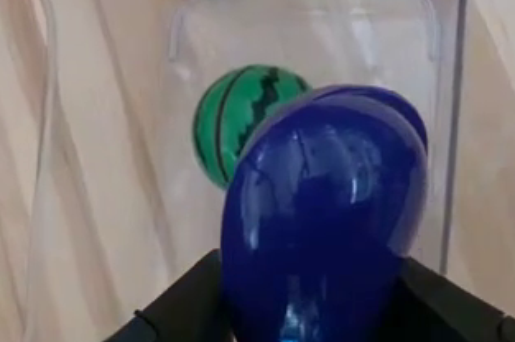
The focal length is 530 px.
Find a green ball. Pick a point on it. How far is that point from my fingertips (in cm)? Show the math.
Where the fingertips would meet: pixel (301, 269), depth ≈ 10.9 cm
Green ball: pixel (244, 96), depth ≈ 22.3 cm
Forward = object depth − fingertip depth = 22.3 − 10.9 = 11.4 cm
Right of the fingertips ≈ -1.3 cm
Down from the fingertips ≈ -5.3 cm
Total distance = √(forward² + right² + down²) = √(11.4² + (-1.3)² + (-5.3)²) = 12.6 cm
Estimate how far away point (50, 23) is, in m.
0.330
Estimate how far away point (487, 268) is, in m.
0.241
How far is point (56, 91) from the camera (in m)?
0.326
